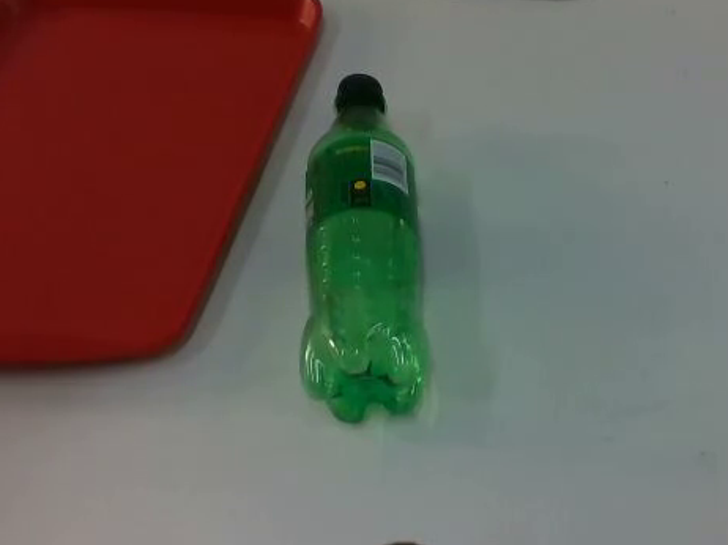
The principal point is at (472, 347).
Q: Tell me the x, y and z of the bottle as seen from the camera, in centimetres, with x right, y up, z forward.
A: [-5.2, -0.4, 46.4]
